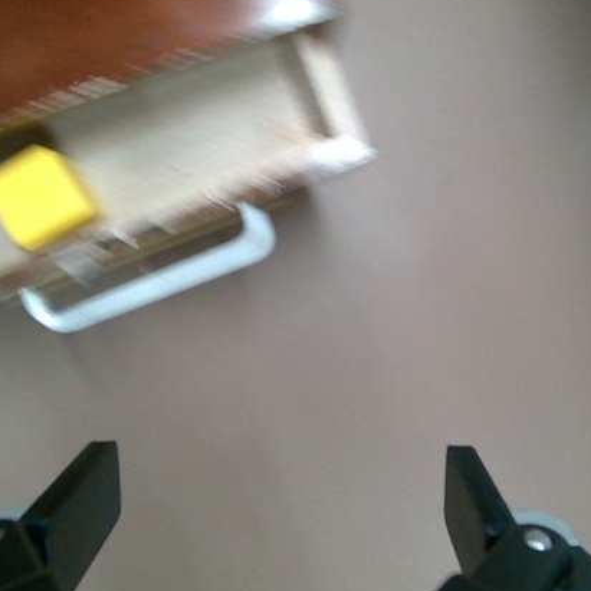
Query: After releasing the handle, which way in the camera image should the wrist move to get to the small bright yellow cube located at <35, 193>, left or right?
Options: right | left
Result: left
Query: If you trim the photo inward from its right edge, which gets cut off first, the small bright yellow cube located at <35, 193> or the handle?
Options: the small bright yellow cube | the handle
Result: the handle
